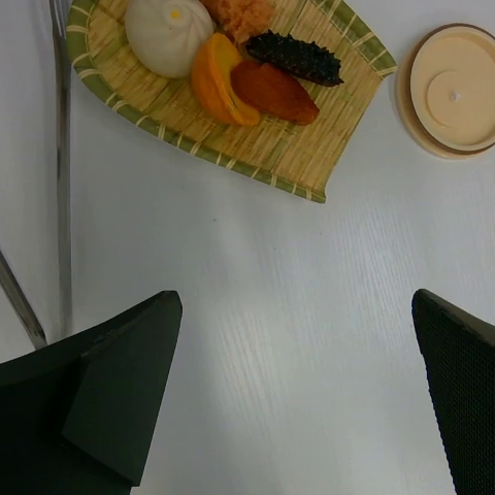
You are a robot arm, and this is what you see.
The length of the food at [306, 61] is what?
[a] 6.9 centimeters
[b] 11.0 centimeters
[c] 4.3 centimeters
a
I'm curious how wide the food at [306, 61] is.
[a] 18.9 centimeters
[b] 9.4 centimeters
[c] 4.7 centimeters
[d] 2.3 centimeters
d
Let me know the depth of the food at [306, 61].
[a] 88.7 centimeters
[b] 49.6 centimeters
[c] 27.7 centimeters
c
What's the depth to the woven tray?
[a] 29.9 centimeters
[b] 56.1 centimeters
a
